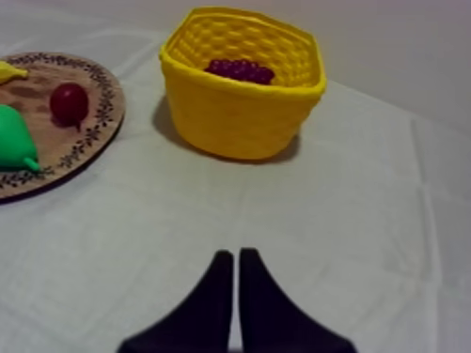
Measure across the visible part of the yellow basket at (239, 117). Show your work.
Real size ~ 16.4 cm
Opposite edges: (160, 53), (310, 112)
Size in the image = sqrt((310 - 160)**2 + (112 - 53)**2) = 161 px
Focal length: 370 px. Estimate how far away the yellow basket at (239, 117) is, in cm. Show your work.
Distance = focal length * real size / size in the image = 370 * 16.4 / 161 = 37.7 cm
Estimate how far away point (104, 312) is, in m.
0.252
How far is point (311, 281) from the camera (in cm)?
31.8
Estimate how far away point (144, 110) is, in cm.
44.3
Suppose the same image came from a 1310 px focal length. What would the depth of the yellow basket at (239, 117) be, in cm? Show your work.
Distance = focal length * real size / size in the image = 1310 * 16.4 / 161 = 133.4 cm
